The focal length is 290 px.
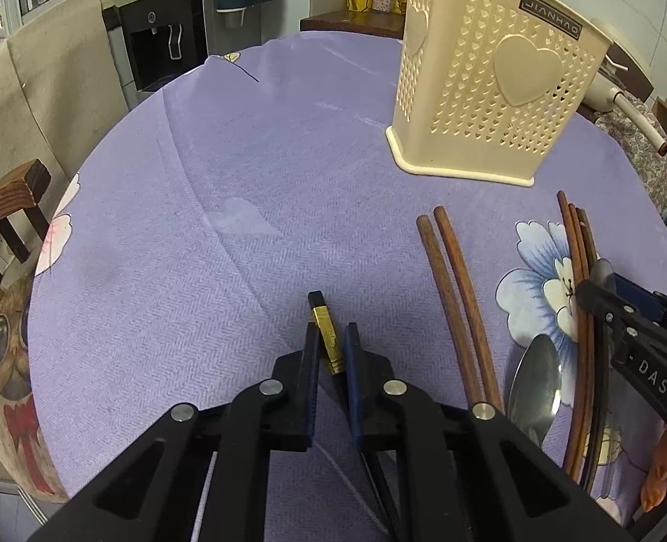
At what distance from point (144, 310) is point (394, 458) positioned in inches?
5.45

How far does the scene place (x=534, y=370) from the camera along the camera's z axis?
4.24 inches

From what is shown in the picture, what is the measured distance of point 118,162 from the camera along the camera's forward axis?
0.189 metres

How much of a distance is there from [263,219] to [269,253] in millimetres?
24

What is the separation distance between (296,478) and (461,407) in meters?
0.079

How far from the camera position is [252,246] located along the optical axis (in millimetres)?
152

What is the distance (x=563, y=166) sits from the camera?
226 millimetres

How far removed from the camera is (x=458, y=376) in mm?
122

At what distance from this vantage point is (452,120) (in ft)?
0.510

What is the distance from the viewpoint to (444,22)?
3.90 inches

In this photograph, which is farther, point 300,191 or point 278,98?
point 278,98

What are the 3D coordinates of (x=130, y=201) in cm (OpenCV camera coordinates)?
(-14.4, -4.8, 16.6)

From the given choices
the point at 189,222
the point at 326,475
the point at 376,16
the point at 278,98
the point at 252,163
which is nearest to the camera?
the point at 326,475

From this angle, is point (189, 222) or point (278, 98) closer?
point (189, 222)

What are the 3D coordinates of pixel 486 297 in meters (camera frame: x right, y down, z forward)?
(0.084, 0.015, 0.144)

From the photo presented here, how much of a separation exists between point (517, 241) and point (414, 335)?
0.344ft

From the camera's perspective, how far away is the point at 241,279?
0.464 ft

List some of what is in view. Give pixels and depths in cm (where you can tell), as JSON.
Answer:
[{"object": "cream perforated utensil holder", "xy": [491, 88], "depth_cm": 13.0}, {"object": "metal spoon", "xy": [534, 391], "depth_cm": 10.5}, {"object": "gold band", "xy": [327, 329]}, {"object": "water dispenser", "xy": [156, 41]}, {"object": "round table", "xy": [189, 187], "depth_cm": 17.3}]
